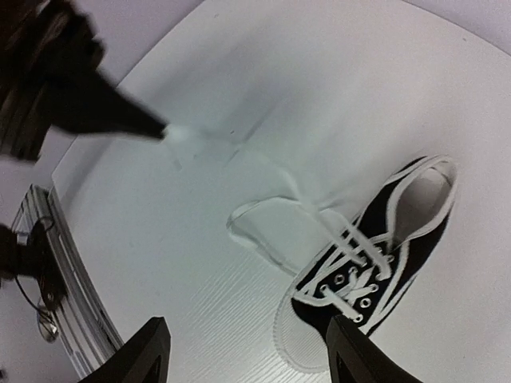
Is the sneaker at pixel (375,255) rightward of where the gripper currently is? Format: JSON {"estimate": true}
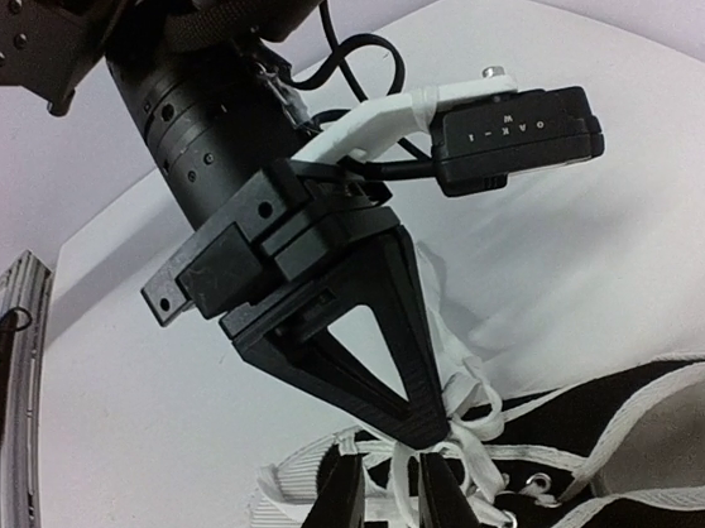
Is the sneaker at pixel (605,454) rightward of where the gripper currently is? Format: JSON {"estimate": true}
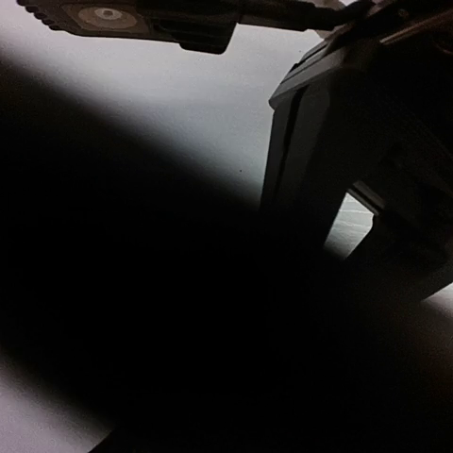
Is the black housing at pixel (392,190) rightward of where the gripper currently is? Format: JSON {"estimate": true}
